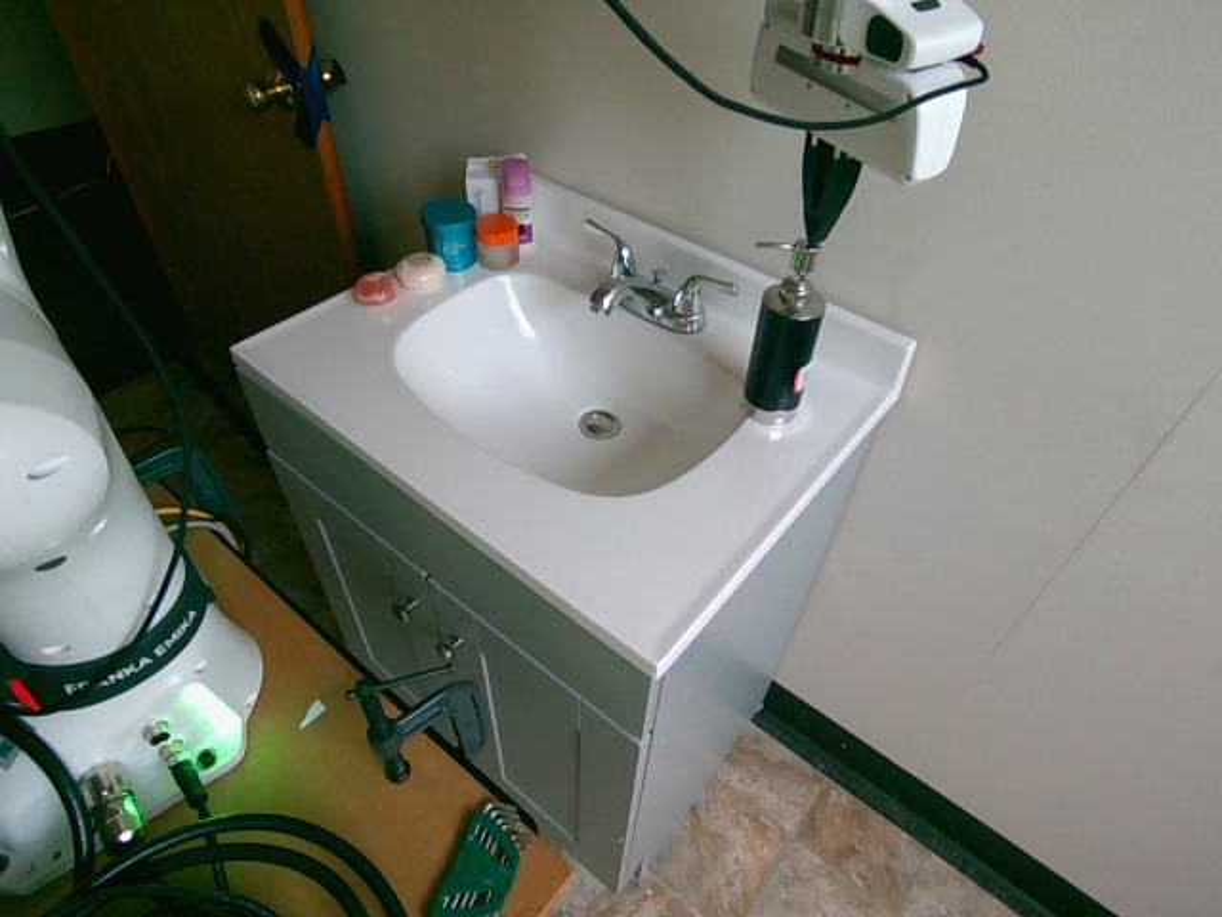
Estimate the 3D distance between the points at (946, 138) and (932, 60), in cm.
5.6
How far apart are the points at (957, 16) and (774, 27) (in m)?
0.157
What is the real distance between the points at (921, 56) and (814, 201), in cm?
17.0
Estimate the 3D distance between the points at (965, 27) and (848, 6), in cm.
7.6
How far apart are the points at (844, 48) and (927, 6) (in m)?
0.061
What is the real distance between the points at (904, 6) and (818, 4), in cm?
6.1
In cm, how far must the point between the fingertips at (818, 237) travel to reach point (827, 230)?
1.5
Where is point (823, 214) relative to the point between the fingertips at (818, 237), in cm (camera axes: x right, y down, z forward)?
-0.4, -1.0, -3.4
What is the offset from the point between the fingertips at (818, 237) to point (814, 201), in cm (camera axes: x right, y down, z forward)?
-1.2, -2.2, -3.0
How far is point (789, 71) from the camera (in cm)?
60.3
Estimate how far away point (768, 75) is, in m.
0.626
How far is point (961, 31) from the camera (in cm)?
48.4
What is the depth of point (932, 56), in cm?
48.3
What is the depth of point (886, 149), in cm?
54.7
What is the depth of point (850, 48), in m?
0.533
